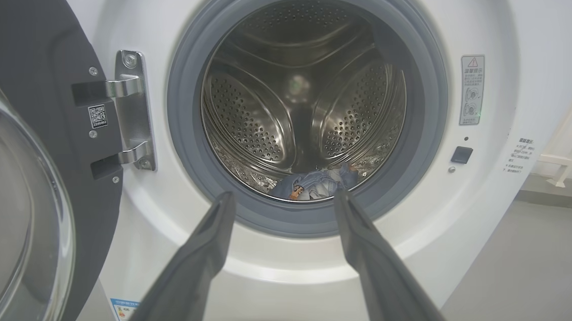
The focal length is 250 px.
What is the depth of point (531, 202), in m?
1.116
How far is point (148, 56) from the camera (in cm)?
24.0
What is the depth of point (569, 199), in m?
1.079
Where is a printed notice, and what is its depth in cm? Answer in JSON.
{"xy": [472, 62], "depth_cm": 25.4}
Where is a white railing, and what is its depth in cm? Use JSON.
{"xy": [569, 162], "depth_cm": 111.4}
